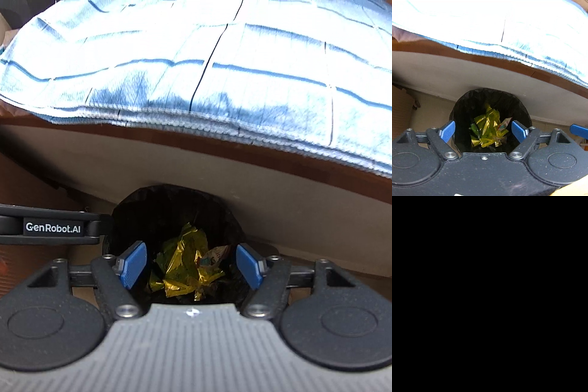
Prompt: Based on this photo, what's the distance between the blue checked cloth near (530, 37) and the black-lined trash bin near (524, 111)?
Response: 0.302 metres

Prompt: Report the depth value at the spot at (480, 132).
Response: 0.487 metres

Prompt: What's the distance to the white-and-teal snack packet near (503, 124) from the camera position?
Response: 0.478 metres

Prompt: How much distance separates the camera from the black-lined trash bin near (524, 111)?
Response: 0.401 metres

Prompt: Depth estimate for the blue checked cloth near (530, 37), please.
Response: 0.140 metres

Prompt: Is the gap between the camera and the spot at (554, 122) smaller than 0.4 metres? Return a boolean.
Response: False

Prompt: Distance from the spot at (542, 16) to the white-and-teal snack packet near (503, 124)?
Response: 0.421 metres

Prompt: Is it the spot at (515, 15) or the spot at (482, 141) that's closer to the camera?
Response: The spot at (515, 15)

